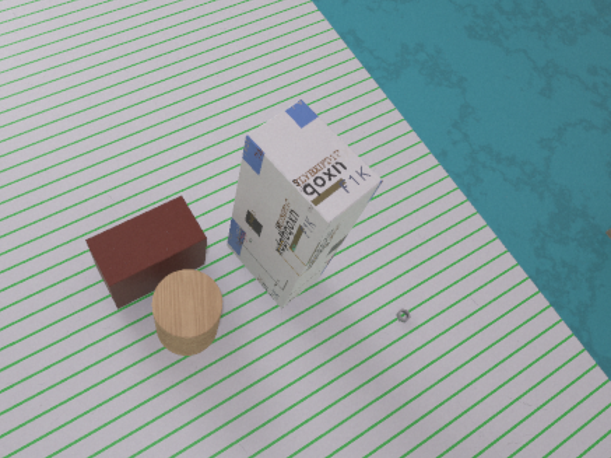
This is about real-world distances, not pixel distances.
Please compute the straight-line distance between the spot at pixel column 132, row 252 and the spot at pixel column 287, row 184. 0.145 meters
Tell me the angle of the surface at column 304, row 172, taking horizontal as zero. 0°
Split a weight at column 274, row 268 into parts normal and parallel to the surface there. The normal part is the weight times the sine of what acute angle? 0°
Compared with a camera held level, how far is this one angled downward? 64°
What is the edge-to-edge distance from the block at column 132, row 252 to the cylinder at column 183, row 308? 0.013 meters
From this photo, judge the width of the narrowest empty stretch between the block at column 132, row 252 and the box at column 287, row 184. 0.024 meters
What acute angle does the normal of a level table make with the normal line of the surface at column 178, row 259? 89°
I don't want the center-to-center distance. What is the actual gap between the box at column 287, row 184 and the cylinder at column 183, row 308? 0.043 meters
